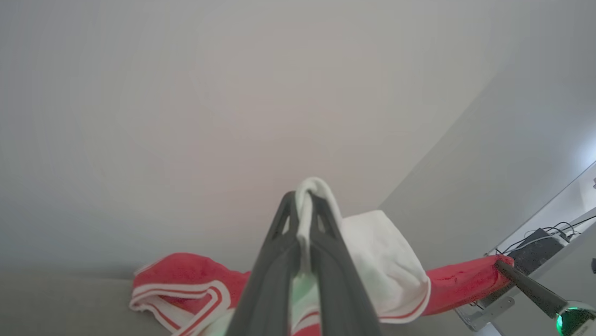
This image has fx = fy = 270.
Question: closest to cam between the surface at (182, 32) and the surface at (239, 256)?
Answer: The surface at (182, 32).

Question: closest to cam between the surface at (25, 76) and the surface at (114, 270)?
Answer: The surface at (25, 76).

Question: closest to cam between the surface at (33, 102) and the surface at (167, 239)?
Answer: The surface at (33, 102).

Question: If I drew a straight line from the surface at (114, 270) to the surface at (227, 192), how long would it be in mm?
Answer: Approx. 215 millimeters.

